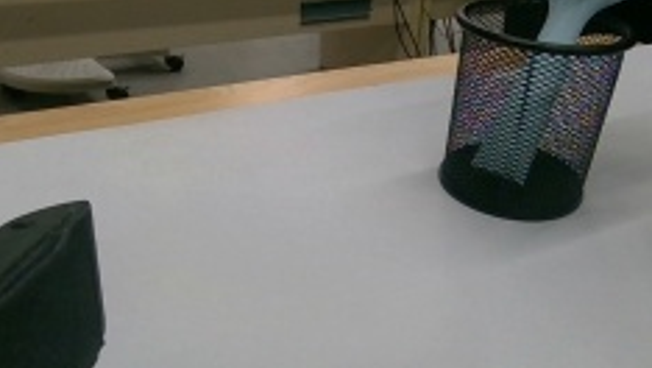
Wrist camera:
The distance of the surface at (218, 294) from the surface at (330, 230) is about 7.2 cm.
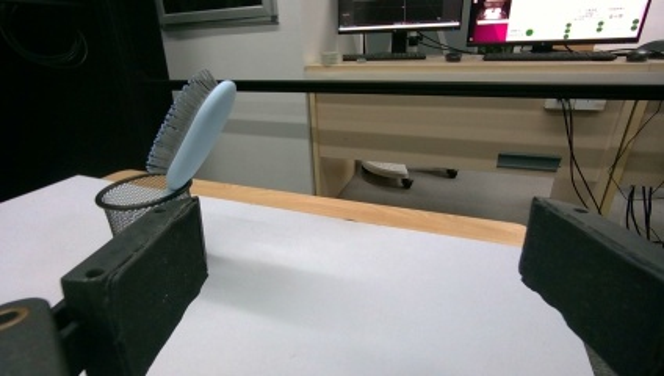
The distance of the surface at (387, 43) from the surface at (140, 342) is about 218.5 cm.
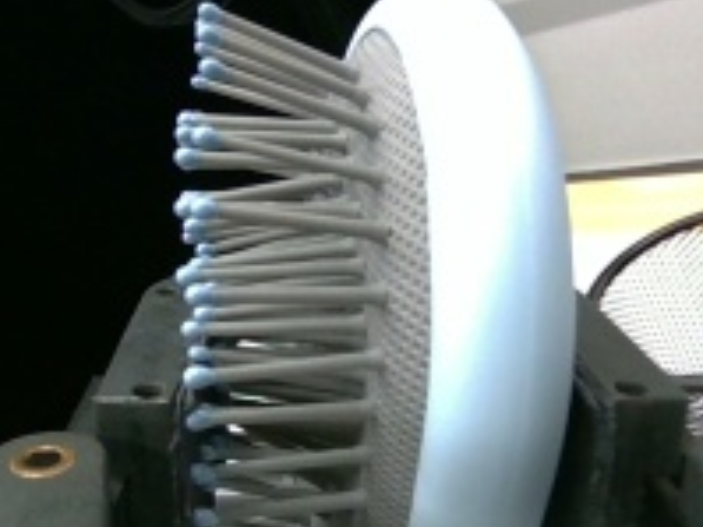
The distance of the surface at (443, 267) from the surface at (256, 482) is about 3.0 cm.
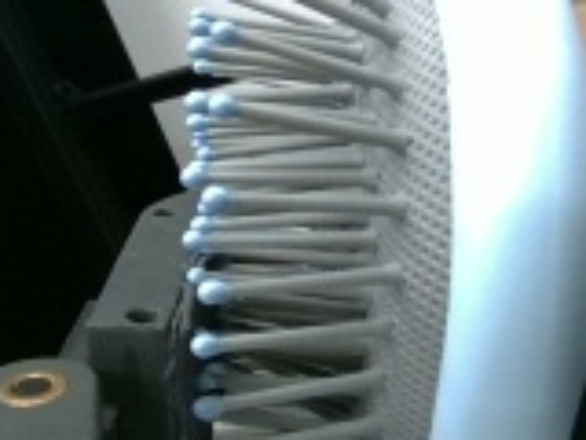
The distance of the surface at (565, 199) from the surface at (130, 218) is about 150.8 cm.
